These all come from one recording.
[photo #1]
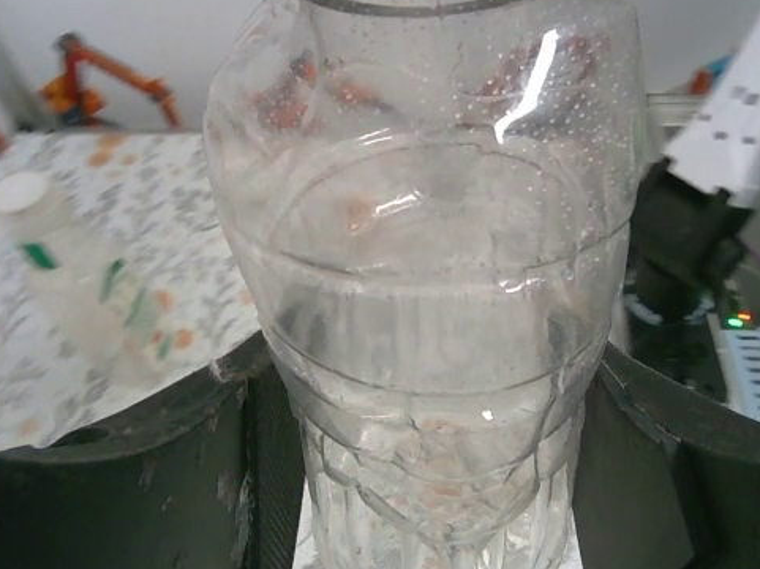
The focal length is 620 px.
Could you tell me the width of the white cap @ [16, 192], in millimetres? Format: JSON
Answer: {"result_mm": 36}
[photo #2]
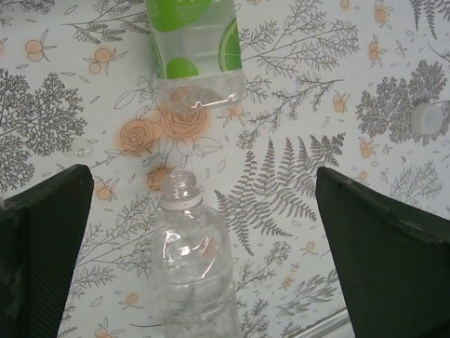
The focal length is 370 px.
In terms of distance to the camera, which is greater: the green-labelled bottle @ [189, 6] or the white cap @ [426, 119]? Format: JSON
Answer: {"result": "white cap"}
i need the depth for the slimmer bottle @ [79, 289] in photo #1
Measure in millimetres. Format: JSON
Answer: {"result_mm": 432}
